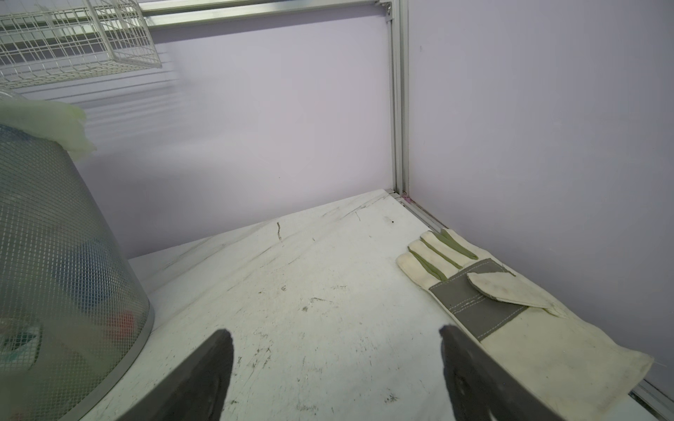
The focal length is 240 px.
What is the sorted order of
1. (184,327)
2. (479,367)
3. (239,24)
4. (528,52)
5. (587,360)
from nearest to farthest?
1. (479,367)
2. (587,360)
3. (528,52)
4. (184,327)
5. (239,24)

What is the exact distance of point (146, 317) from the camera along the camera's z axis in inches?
13.24

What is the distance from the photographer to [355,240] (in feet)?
1.472

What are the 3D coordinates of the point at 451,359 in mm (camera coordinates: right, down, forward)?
(42, 52, 84)

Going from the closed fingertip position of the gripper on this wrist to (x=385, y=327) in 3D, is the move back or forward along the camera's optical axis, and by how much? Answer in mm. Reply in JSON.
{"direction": "forward", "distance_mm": 198}

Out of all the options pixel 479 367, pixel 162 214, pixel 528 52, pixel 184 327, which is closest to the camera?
pixel 479 367

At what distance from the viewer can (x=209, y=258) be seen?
1.541 ft

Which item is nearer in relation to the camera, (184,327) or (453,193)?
(184,327)

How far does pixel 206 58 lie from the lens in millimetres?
431

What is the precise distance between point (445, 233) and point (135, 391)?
46.6 cm

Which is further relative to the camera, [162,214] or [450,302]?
[162,214]

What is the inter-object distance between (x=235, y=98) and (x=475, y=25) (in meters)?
0.421

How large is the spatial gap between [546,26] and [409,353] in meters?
0.371

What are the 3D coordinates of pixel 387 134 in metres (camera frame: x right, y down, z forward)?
(0.133, -0.161, 0.588)

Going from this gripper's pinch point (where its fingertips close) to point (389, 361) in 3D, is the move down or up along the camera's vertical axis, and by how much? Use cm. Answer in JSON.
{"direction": "down", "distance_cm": 11.2}

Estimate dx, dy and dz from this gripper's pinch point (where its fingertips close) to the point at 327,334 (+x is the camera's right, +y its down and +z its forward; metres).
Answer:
(-0.006, 0.103, 0.200)

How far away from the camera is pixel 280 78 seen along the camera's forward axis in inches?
18.76

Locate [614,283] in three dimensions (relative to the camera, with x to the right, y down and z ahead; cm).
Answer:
(30.7, 8.2, 25.9)

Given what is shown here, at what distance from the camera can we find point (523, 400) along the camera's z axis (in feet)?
0.190

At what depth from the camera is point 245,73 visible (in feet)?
1.498

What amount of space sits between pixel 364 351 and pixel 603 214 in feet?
0.963

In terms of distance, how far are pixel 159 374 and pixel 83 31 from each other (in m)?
0.476

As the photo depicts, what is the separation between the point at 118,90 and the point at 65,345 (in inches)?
14.94

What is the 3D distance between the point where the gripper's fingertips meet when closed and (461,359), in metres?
0.046

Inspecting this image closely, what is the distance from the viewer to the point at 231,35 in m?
0.426

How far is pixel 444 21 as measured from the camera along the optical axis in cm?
38.9

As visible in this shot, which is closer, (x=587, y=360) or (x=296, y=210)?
(x=587, y=360)
